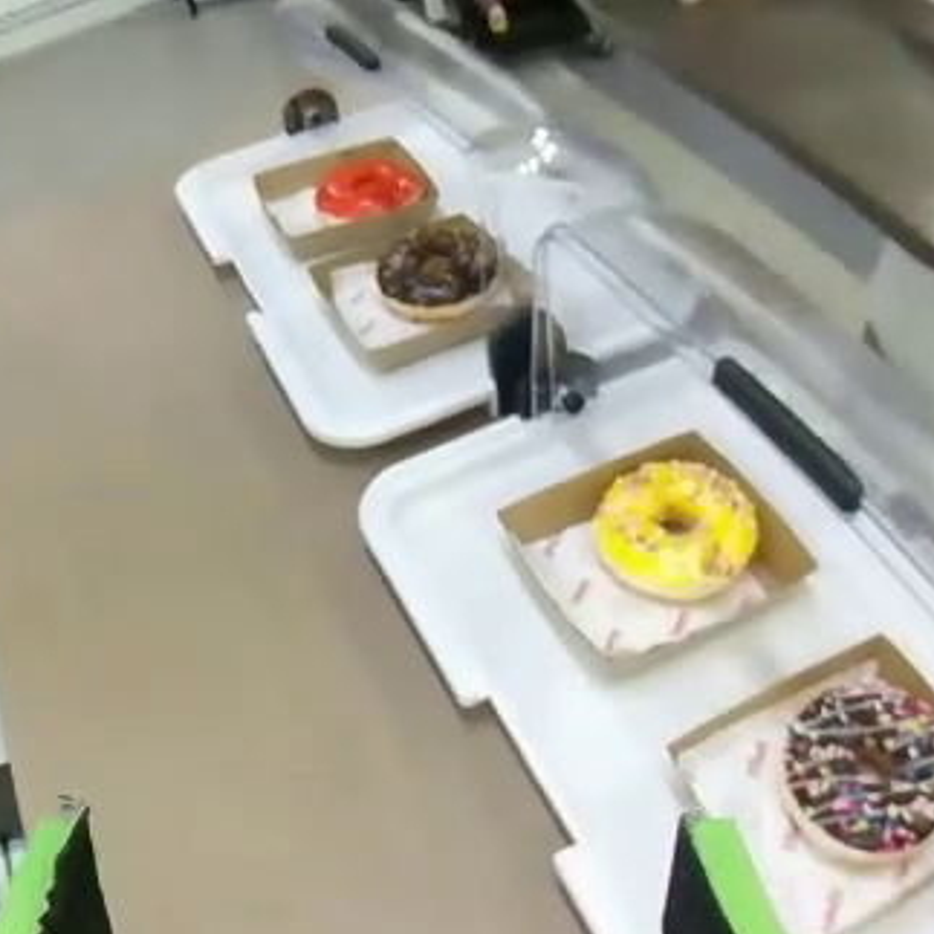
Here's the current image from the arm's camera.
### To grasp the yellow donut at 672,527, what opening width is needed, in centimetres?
9.5 cm.

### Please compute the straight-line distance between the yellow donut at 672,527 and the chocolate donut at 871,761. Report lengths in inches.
7.7 in.

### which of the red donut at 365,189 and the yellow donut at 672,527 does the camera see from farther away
The red donut.

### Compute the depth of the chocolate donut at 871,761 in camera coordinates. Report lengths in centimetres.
45.6 cm.

